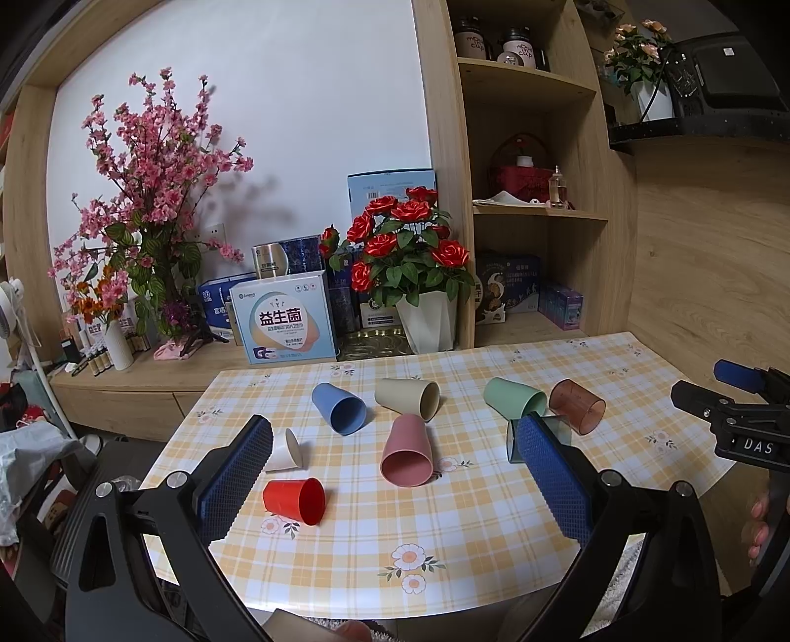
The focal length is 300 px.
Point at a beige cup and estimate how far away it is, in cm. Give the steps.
Location: (401, 395)
Edges: (375, 392), (439, 402)
Span in the image = √((439 - 375)² + (402 - 392)²) = 65 px
True span ≈ 11.9 cm
Depth = focal length × true span / span in the image = 300 × 11.9 / 65 = 54.9 cm
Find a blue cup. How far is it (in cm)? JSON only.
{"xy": [335, 400], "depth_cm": 48.9}
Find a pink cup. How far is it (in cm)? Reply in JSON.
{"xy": [404, 440], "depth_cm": 39.2}
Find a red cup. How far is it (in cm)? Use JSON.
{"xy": [300, 500], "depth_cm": 31.1}
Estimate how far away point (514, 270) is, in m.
0.964
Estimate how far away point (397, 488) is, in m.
0.387
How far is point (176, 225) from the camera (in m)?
0.821
